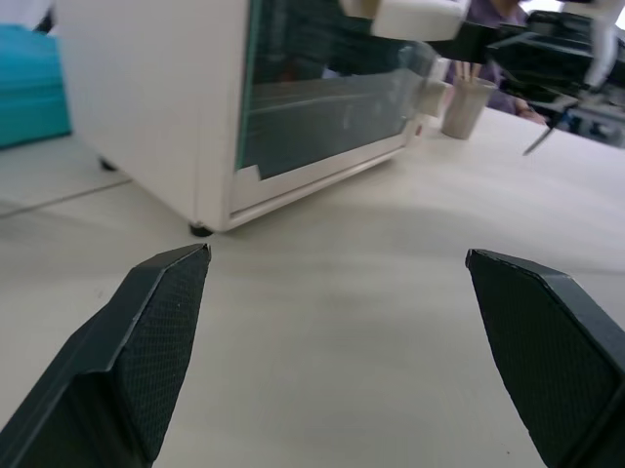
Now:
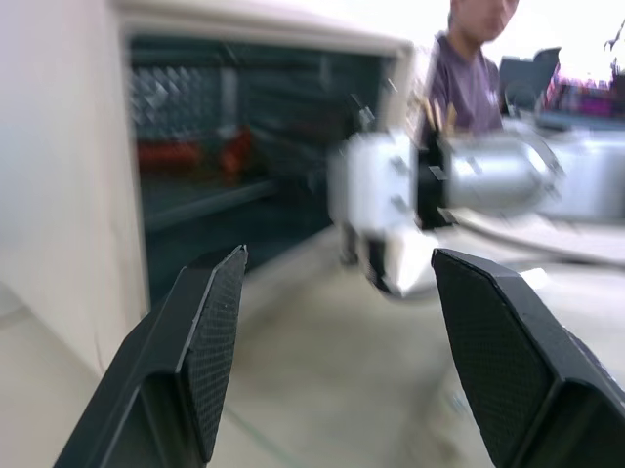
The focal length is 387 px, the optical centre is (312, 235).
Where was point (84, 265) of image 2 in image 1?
[189, 136]
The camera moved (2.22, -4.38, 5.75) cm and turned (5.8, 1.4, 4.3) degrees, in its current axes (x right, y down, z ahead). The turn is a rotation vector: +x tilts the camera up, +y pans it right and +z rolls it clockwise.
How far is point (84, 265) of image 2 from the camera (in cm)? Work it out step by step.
Match in image 1: (189, 136)
Lens distortion: small
Corrected for the turn = (189, 136) rotated by (-5.8, -1.4, -4.3) degrees = (175, 186)
Parallax in x = 175 − 84 = 91 px
Pixels from centre = 175 − 312 = -137 px
Depth = (focal length × move right − pixels from centre × move ahead) / parallax = (387 × 2.22 − (-137) × 5.75) / 91 = (859.14 − (-787.75)) / 91 = 1646.89 / 91 = 18.1 cm
